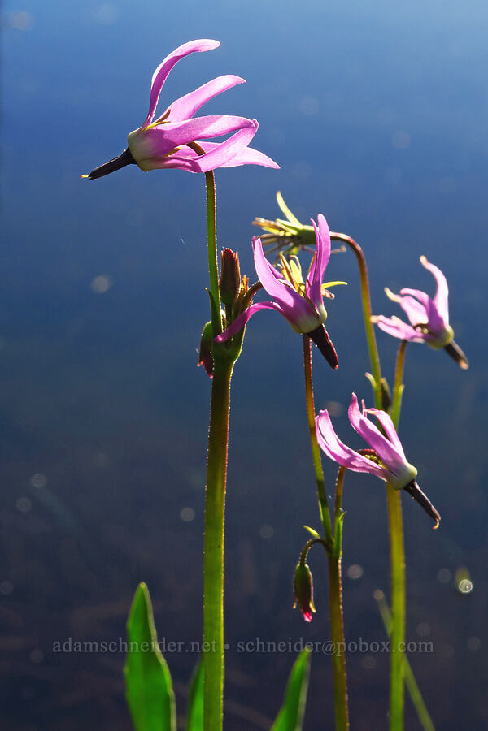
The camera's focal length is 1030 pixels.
Could you tell me how long the pink shooting-star flower at (188, 128) is in the real world? A rough figure will do. Tell me briefly. close to 1in
Tell me how far into the scene the dark anther cone at (112, 165) sits, measured from the camera. A rough figure will do. Answer in a sentence. The dark anther cone at (112, 165) sits about 5in away.
How far from the camera would you say the pink shooting-star flower at (188, 128) is? A rough figure will do. Answer in a sentence. That's 5in.
Camera distance of the reflexed pink petal at (193, 131)? A rough figure will do. Tell me briefly. 5in.
